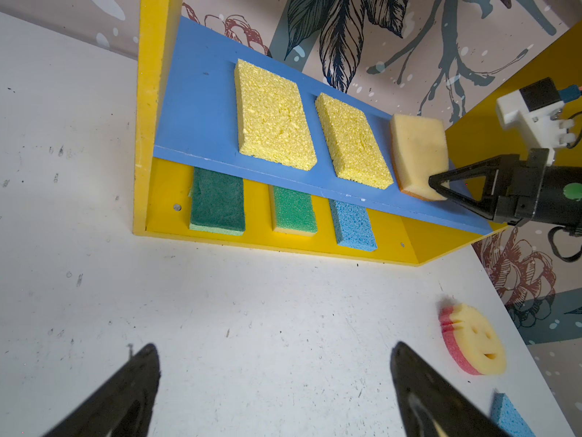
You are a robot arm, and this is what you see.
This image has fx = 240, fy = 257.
Q1. The point at [30, 234] and the point at [438, 346]: which of them is farther from the lens?
A1. the point at [438, 346]

Q2. How far is the point at [90, 320] from the point at [210, 354]?
A2. roughly 12.0 centimetres

Q3. How far does the point at [41, 16] lie from the point of view of this shot?
A3. roughly 35.9 centimetres

